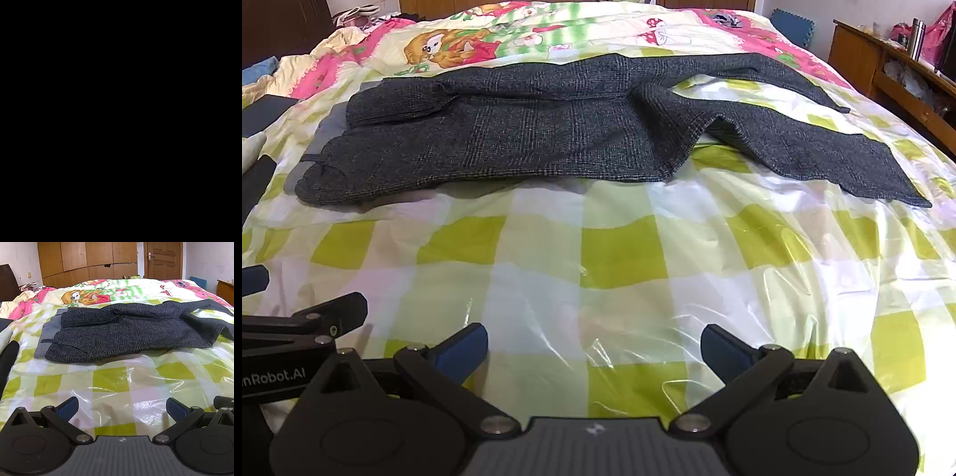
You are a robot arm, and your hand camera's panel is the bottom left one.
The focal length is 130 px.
(1) Given 30 millimetres, is pixel (220,414) nearer the camera than that?
Solution: no
(2) Of the two, pixel (67,382) and pixel (228,421), which one is farther back? Tell me briefly.
Solution: Of pixel (67,382) and pixel (228,421), the more remote from the camera is pixel (67,382).
(3) Which one is deeper in the image, the bed @ (114,380) or pixel (132,288)? Tell me briefly.
Solution: From the camera's viewpoint, the farther of pixel (132,288) and the bed @ (114,380) is pixel (132,288).
(4) I'm trying to figure out if pixel (156,334) or pixel (130,352) is closer to the camera. Which? Tell me briefly.
Solution: Of pixel (156,334) and pixel (130,352), the one in front from the camera's view is pixel (130,352).
(5) distance pixel (130,352) and the bed @ (114,380)
Tell me briefly.
Solution: The distance from pixel (130,352) to the bed @ (114,380) is 80 millimetres.
